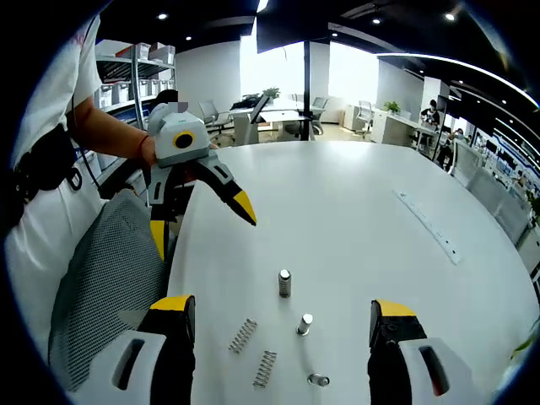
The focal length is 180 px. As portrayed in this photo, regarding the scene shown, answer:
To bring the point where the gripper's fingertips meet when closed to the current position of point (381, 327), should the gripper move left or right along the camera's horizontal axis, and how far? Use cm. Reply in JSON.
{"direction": "right", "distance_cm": 7.0}

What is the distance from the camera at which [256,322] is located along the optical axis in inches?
8.21

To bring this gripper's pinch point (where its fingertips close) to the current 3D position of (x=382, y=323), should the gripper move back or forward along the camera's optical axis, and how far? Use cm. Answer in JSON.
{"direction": "back", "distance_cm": 2.9}

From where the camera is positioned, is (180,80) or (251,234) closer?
(251,234)

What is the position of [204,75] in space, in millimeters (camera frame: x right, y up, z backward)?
(-1633, 3156, -2847)

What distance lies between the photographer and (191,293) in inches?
9.32

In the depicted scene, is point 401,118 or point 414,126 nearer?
point 414,126

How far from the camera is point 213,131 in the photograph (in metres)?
3.707

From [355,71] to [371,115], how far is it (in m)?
1.328

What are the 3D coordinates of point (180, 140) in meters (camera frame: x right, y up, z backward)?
(-0.119, 0.093, -0.183)

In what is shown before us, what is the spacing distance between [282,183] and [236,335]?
0.377 metres

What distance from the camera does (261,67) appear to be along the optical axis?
2942 millimetres

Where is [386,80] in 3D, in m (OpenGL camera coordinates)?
(2.974, 3.718, -3.158)

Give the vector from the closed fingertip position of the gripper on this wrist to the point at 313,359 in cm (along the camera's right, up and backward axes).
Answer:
(4.1, -11.6, -4.1)

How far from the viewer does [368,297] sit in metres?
0.228

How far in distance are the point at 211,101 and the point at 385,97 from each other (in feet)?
14.731

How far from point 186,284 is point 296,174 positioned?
407 millimetres

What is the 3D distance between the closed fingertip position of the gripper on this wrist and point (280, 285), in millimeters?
103

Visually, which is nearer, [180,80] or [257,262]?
[257,262]

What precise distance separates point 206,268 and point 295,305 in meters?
0.155

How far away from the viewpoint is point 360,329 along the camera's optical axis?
191 mm

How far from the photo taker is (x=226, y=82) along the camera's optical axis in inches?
120.31

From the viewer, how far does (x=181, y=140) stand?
18.4 centimetres

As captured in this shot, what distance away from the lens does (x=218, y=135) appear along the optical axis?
132.54 inches

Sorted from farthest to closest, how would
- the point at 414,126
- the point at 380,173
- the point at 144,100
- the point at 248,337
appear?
the point at 414,126 → the point at 144,100 → the point at 380,173 → the point at 248,337

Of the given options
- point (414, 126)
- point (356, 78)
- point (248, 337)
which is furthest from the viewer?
point (356, 78)

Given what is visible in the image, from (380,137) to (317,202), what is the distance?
12.412ft
